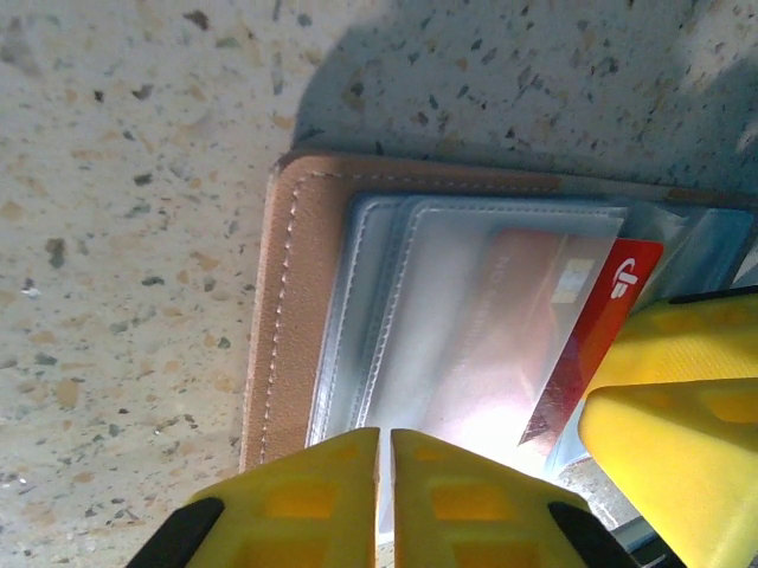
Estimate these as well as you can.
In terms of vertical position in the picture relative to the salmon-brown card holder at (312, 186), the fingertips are further down.
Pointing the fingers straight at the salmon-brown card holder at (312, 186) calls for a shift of 0.5 inches to the left and 2.1 inches up.
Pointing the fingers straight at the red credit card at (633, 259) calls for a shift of 2.3 inches to the right and 1.1 inches up.
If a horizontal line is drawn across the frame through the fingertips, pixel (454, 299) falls above it.
